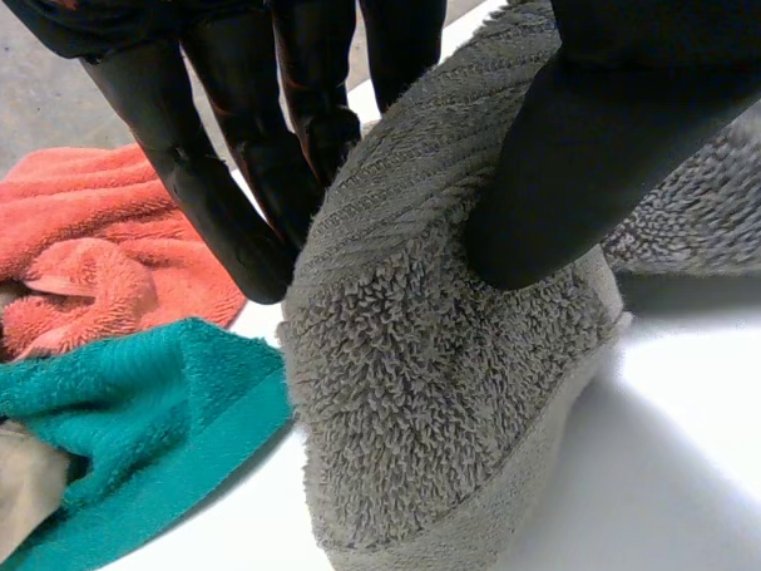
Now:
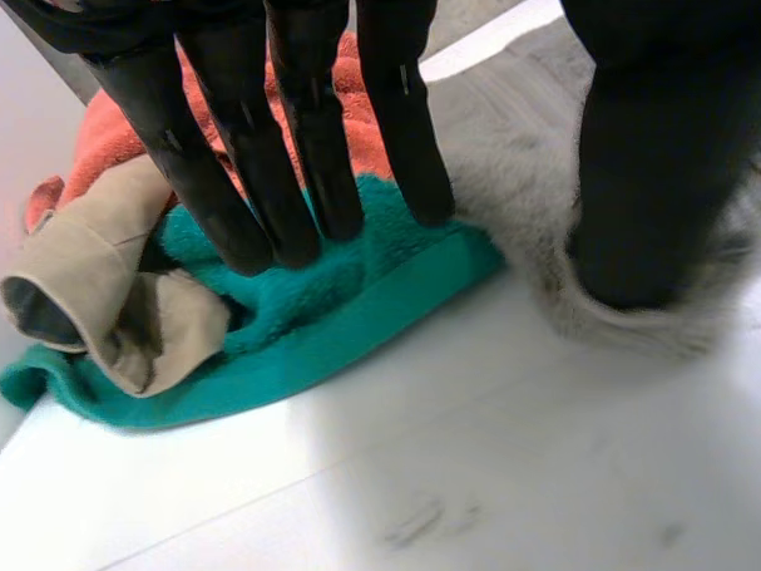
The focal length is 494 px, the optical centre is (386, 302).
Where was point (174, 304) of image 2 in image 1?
[2, 465]
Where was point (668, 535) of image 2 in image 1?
out of view
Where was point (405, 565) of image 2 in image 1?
out of view
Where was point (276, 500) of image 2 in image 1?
out of view
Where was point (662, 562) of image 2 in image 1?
out of view
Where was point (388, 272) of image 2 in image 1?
[208, 424]
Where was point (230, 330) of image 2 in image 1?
[69, 482]
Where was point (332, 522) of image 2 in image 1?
out of view
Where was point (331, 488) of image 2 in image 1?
out of view
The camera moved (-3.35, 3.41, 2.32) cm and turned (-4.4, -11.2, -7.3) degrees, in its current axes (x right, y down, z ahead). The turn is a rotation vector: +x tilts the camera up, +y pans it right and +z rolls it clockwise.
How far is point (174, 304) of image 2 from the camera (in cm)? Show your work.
Same point in image 1: (2, 465)
Lens distortion: small
Corrected for the turn = (2, 465) rotated by (4.4, 11.2, 7.3) degrees = (130, 370)
Disparity in y = 370 - 304 = 66 px
Pixels from centre = 370 - 302 = 68 px
Depth = (focal length * move down - pixels from centre * move ahead) / disparity = (494 * 3.41 - 68 * 2.32) / 66 = (1684.54 - 157.76) / 66 = 1526.78 / 66 = 23.1 cm
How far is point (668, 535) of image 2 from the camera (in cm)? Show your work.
Same point in image 1: out of view, so can't triangulate
Depth by eye ≈ 10.0 cm
